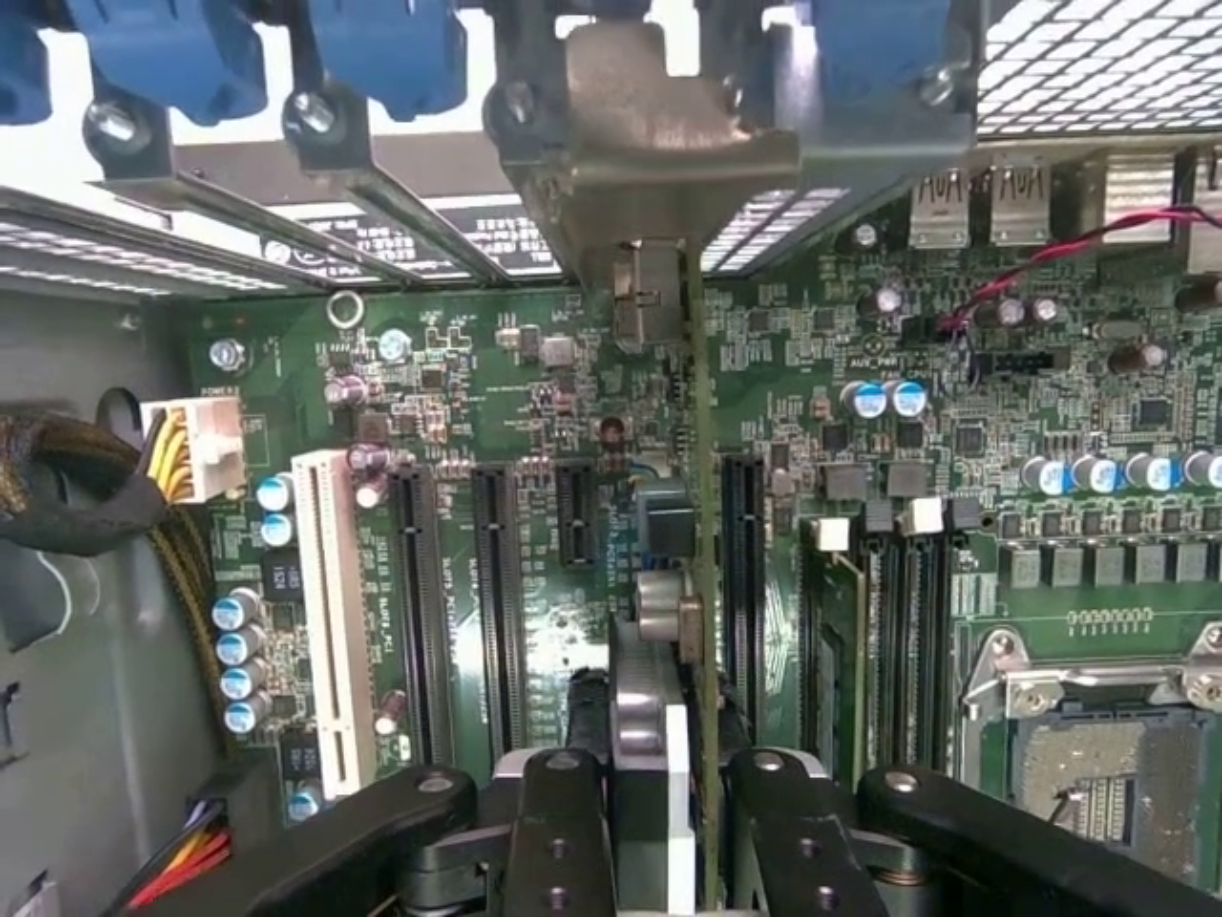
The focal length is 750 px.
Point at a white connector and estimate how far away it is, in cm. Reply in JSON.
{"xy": [214, 419], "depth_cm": 17.3}
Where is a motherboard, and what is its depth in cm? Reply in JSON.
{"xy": [969, 520], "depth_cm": 17.1}
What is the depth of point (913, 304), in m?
0.182
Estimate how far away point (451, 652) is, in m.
0.193
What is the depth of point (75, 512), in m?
0.133
